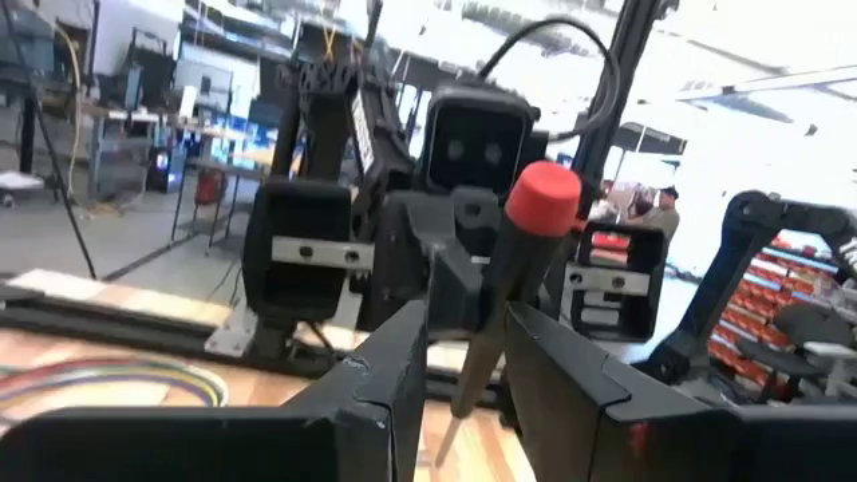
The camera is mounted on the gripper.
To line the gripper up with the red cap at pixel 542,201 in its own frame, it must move 3.4 cm up.
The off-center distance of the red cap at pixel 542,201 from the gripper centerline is 1.2 cm right.
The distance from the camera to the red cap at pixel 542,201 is 8.7 cm.
